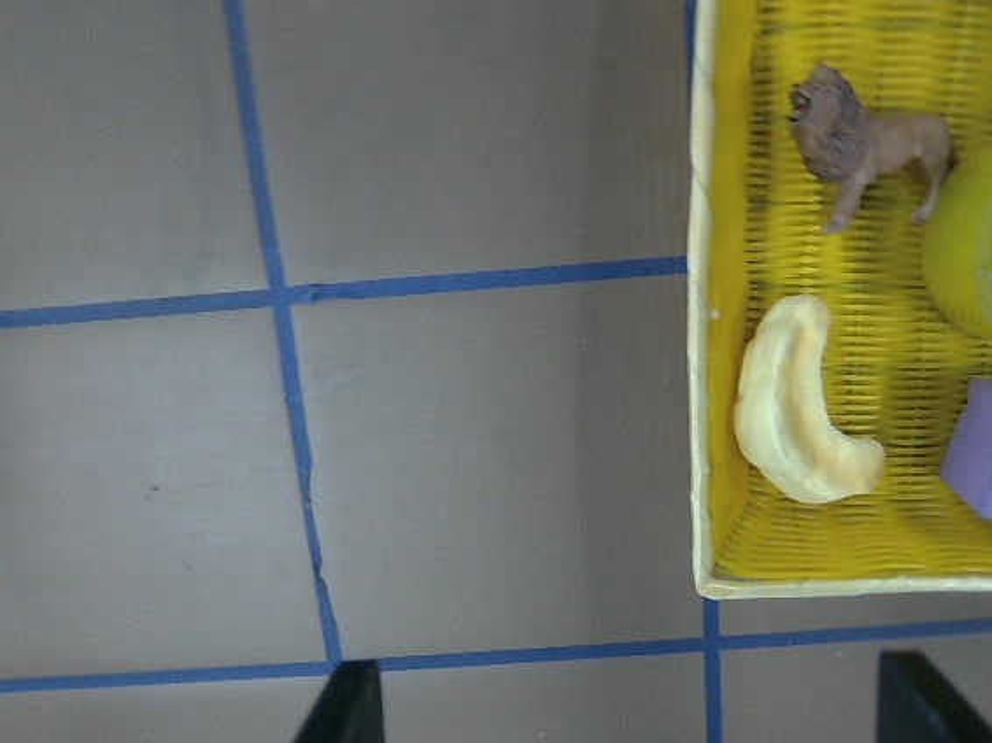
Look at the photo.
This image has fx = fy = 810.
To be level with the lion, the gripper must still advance 0.249 m.
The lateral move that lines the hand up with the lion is 0.124 m right.
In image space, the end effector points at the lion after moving up.
